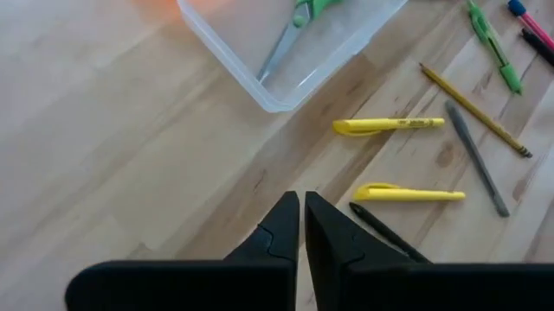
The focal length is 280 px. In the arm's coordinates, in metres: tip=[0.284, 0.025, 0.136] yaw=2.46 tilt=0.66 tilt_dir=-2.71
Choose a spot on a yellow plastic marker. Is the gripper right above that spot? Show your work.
Yellow plastic marker: pixel (379, 191)
Going straight down, the gripper lands at: (239, 215)
Error right in the image ≈ 0.133 m
Error up in the image ≈ 0.023 m
Image right, in the arm's axes = (cos(yaw), sin(yaw)) = (cos(2.46), sin(2.46)) = (-0.777, 0.630)
Image up, in the arm's axes = (-sin(yaw), cos(yaw)) = (-0.630, -0.777)
Move = error right × image right + error up × image up = 0.133 × (-0.777, 0.630) + 0.023 × (-0.630, -0.777) = (-0.118, 0.066) m
Goal = tip + move = (0.284, 0.025) + (-0.118, 0.066) = (0.166, 0.091) m
Length of the move = √((-0.118)² + 0.066²) = 0.135 m
Lined up (within 0.02 m)? 0.135 ≥ 0.02, so no
